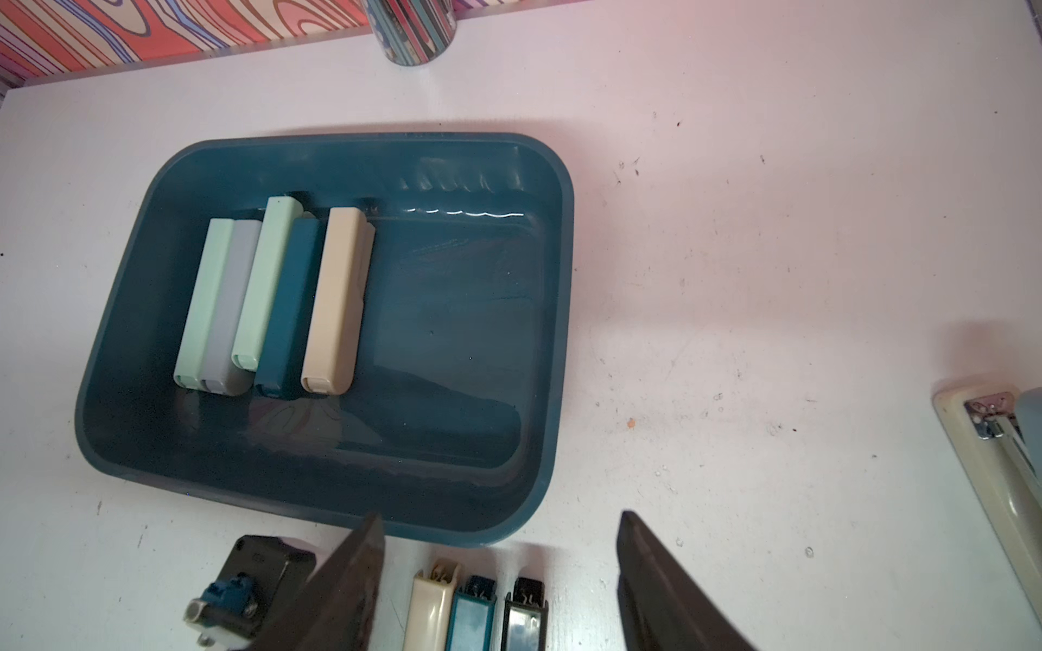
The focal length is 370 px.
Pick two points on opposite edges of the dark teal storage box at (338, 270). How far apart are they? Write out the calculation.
Physical size ≈ 25.0 cm
Endpoints: (303, 518), (358, 134)
Size in pixels = √((358 - 303)² + (518 - 134)²) = 388 px
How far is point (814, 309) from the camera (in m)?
0.264
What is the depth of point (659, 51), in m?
0.334
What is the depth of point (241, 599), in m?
0.165
